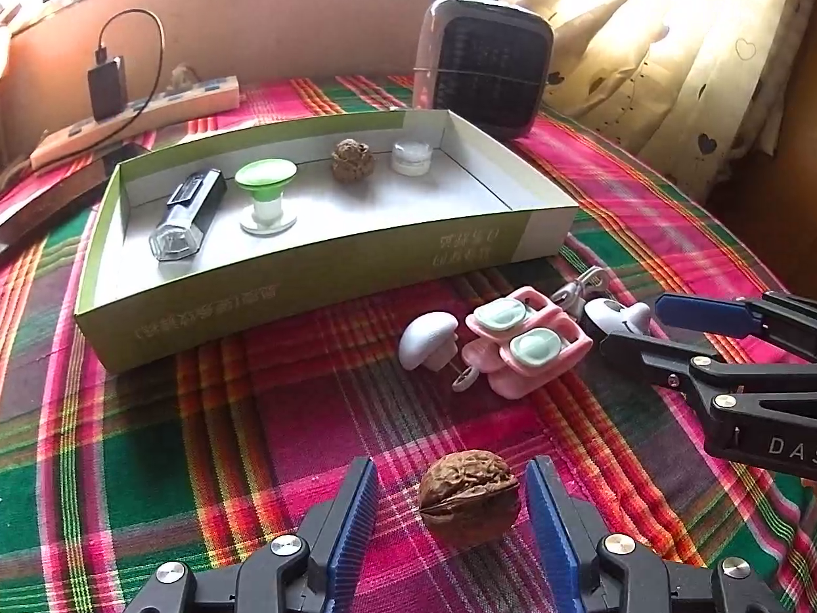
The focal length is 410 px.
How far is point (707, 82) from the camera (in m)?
0.557
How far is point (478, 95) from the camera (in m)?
0.289
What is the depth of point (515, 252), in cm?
20.4
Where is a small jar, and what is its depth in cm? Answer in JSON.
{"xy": [412, 158], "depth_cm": 24.2}
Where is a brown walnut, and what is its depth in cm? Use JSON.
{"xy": [470, 491], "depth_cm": 10.7}
